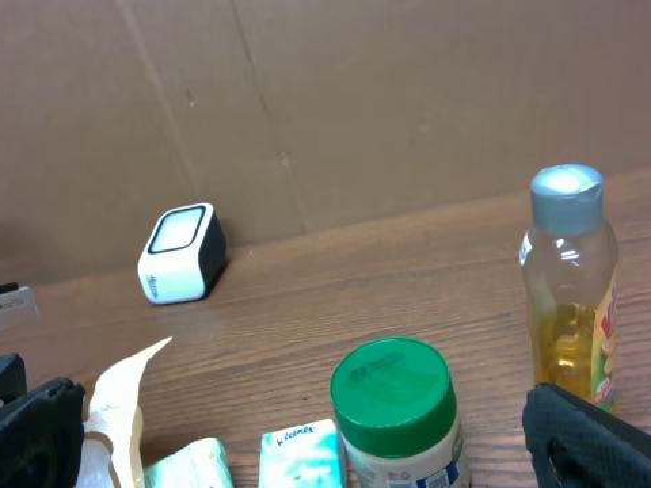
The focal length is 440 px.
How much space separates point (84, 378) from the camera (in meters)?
0.47

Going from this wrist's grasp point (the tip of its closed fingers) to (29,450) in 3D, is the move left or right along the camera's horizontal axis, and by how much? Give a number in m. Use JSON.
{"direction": "left", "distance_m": 0.050}

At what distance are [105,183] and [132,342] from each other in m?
0.29

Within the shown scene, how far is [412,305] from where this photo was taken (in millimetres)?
428

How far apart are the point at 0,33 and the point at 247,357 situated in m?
0.57

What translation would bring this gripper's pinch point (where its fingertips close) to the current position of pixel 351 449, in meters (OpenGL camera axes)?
(0.016, -0.074, -0.138)

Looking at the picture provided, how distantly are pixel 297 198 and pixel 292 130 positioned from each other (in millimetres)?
98

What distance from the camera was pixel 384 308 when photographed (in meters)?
0.44

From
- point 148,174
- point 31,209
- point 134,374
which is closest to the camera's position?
point 134,374

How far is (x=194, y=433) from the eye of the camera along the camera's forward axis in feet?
1.16

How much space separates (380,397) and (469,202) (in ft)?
1.41

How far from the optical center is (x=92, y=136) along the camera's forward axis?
638 millimetres

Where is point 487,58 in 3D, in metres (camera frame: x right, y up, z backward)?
(0.191, 0.219, -0.522)

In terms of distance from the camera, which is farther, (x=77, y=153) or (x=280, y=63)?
(x=77, y=153)

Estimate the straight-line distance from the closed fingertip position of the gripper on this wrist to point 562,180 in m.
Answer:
0.17

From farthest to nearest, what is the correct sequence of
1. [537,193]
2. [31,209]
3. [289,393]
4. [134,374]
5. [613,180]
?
[31,209]
[613,180]
[289,393]
[134,374]
[537,193]

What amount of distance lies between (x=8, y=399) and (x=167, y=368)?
0.21m

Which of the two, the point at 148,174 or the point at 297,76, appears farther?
the point at 148,174

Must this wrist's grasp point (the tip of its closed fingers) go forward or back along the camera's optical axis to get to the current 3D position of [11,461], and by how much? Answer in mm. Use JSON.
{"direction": "back", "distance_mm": 23}

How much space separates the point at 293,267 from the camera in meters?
0.57

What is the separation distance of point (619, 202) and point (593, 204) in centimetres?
35.6

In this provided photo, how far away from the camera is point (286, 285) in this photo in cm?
53.1

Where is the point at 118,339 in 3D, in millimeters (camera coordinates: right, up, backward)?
(-250, -116, -523)

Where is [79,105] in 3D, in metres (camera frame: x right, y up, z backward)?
(-0.354, 0.200, -0.619)

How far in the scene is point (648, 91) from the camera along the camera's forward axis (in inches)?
20.25

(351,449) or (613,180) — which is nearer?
(351,449)

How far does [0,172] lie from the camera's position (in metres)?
0.69
